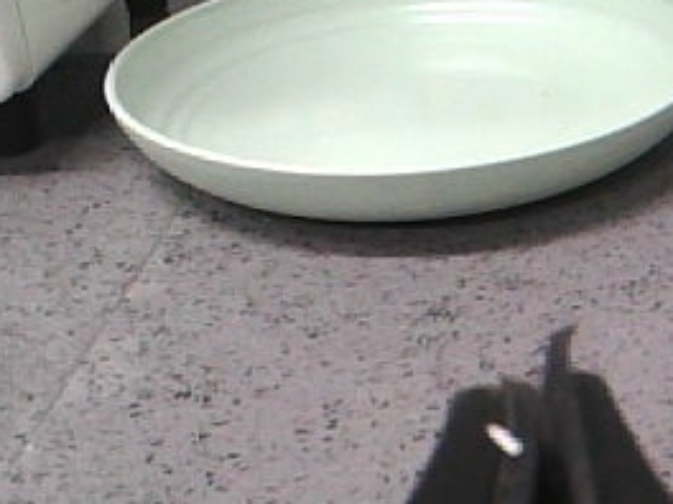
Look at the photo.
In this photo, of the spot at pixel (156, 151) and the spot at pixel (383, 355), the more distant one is the spot at pixel (156, 151).
